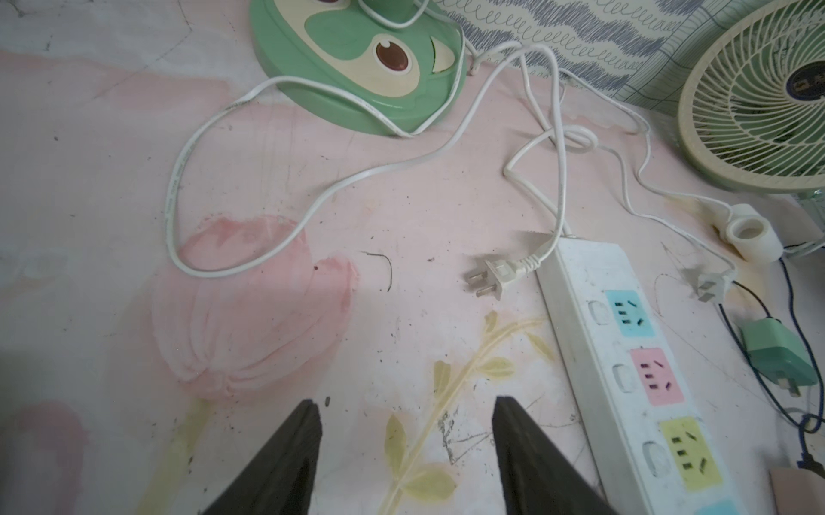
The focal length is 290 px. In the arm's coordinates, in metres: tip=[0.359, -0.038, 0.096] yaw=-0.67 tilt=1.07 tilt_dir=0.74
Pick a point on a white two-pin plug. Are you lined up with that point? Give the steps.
White two-pin plug: at (492, 279)
Where the gripper would land if lowered vertically: (368, 430)
Offset right in the image ≈ 0.083 m
Offset up in the image ≈ 0.090 m
Image right, in the arm's axes = (cos(yaw), sin(yaw)) = (cos(-0.67), sin(-0.67)) = (0.784, -0.621)
Image up, in the arm's axes = (-sin(yaw), cos(yaw)) = (0.621, 0.784)
Move = offset right × image right + offset up × image up = 0.083 × (0.784, -0.621) + 0.090 × (0.621, 0.784) = (0.121, 0.019) m
Goal = tip + move = (0.359, -0.038) + (0.121, 0.019) = (0.480, -0.019) m
Distance to move = √(0.121² + 0.019²) = 0.122 m
Lined up (within 0.02 m)? 0.122 ≥ 0.02, so no
